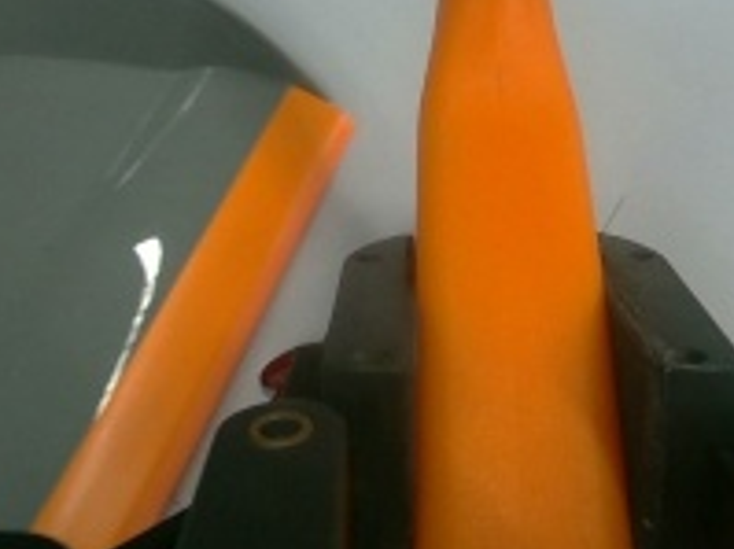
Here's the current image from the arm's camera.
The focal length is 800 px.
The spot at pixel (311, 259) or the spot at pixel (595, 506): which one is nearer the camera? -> the spot at pixel (595, 506)
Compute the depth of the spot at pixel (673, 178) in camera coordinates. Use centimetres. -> 17.9 centimetres
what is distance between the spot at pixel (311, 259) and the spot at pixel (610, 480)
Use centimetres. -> 9.9 centimetres
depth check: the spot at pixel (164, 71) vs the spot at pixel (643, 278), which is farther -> the spot at pixel (164, 71)
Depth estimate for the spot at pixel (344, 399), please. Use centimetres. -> 7.9 centimetres
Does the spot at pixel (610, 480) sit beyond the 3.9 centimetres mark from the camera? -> yep
